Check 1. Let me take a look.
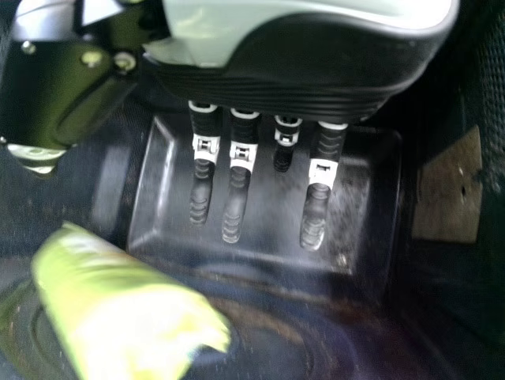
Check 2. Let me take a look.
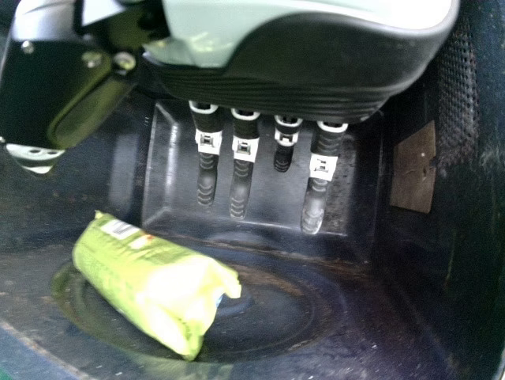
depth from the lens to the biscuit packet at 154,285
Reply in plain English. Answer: It's 132 mm away.
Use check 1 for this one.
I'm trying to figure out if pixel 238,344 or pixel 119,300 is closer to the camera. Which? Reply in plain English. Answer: Pretty sure it's pixel 119,300.
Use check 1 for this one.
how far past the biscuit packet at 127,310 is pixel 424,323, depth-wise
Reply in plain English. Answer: It's 53 mm farther away.
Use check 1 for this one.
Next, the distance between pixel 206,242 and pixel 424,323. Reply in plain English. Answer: Just about 264 mm.
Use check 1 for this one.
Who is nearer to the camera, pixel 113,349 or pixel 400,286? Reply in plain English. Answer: Pixel 113,349 is nearer the lens.
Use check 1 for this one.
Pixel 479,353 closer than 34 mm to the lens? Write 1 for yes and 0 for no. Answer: 0
